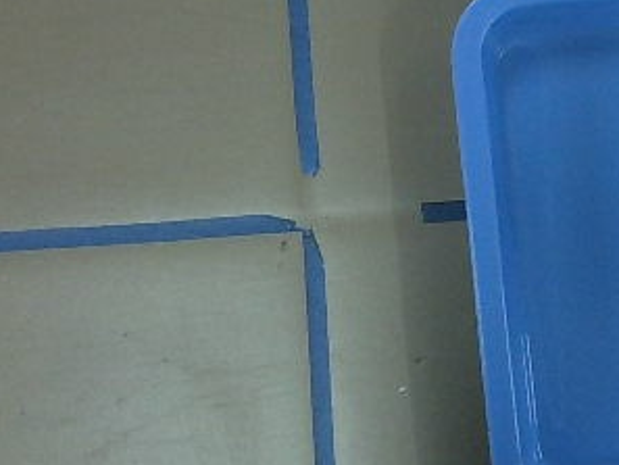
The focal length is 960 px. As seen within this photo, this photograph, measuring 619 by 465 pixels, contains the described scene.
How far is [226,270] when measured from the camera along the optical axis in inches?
19.85

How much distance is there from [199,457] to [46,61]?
21.8 centimetres

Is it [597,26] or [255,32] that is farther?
[255,32]

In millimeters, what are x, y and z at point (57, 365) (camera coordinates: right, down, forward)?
(-127, 67, 517)

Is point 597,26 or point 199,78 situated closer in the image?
point 597,26

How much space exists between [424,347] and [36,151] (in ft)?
0.734

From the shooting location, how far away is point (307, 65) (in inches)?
19.58

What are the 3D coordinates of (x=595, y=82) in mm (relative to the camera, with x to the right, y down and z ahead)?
(144, -76, 473)

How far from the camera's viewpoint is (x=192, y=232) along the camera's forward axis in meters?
0.507

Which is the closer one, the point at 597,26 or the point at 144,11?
the point at 597,26

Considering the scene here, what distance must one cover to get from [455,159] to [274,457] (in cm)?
17.7

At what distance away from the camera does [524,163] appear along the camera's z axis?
0.479 m

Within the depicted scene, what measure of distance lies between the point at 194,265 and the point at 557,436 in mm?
203

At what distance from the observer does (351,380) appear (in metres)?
0.496

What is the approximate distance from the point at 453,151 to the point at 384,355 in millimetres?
110

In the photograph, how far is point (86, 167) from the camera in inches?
20.26

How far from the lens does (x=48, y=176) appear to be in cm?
51.8

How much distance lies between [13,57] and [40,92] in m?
0.024

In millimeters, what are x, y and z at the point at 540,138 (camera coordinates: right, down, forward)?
(117, -47, 477)

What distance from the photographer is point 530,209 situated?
0.479 metres

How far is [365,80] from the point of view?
493 mm
